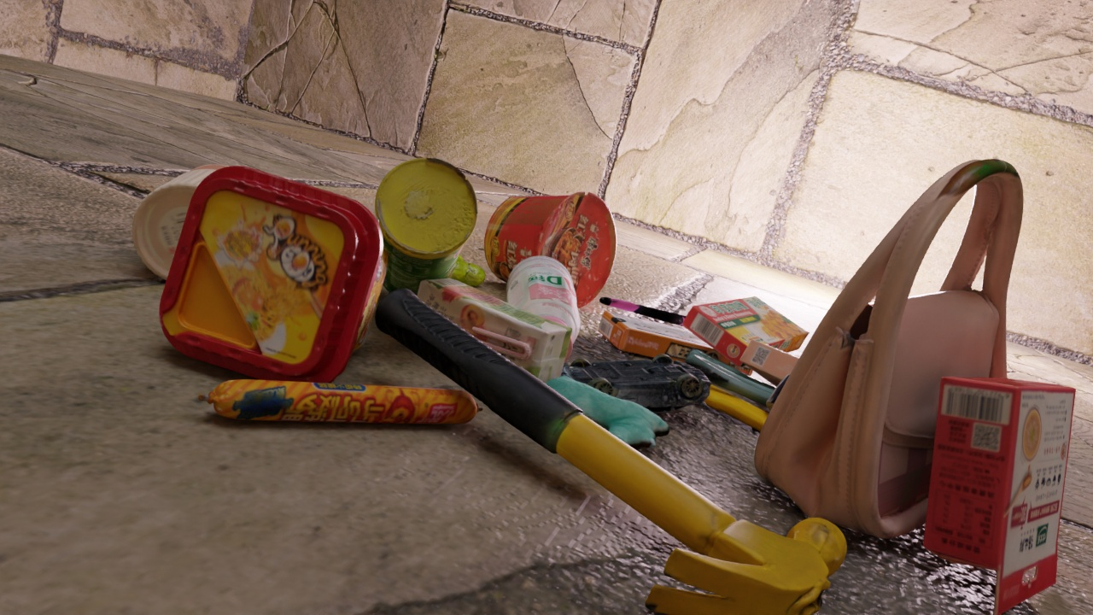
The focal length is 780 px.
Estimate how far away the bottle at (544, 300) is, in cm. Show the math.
Edge pixels: (514, 266), (579, 331)
Real size across the line of sight ≈ 8.2 cm
Size in the image = sqrt((579 - 514)^2 + (331 - 266)^2) = 92 px
Distance from the camera = focal length * real size / size in the image = 780 * 8.2 / 92 = 69.5 cm
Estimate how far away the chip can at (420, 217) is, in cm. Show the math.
Edge pixels: (416, 158), (416, 291)
Real size across the line of sight ≈ 10.9 cm
Size in the image = 291 - 158 = 133 px
Distance from the camera = focal length * real size / size in the image = 780 * 10.9 / 133 = 63.9 cm
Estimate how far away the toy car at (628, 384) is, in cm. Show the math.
Edge pixels: (576, 380), (703, 372)
Real size across the line of sight ≈ 9.8 cm
Size in the image = sqrt((703 - 576)^2 + (380 - 372)^2) = 127 px
Distance from the camera = focal length * real size / size in the image = 780 * 9.8 / 127 = 60.2 cm
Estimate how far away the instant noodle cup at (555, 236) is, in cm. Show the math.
Edge pixels: (483, 249), (616, 249)
Real size across the line of sight ≈ 15.8 cm
Size in the image = 616 - 483 = 133 px
Distance from the camera = focal length * real size / size in the image = 780 * 15.8 / 133 = 92.7 cm
